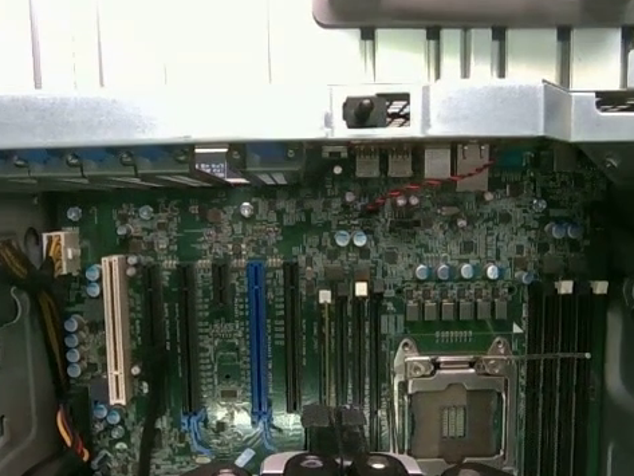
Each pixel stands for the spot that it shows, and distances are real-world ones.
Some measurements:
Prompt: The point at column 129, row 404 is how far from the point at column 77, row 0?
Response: about 246 millimeters

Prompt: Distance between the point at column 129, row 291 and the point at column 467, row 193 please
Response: about 208 millimeters

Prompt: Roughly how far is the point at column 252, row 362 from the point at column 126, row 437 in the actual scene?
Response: about 94 millimeters

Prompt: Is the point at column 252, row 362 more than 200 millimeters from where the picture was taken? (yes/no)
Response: yes

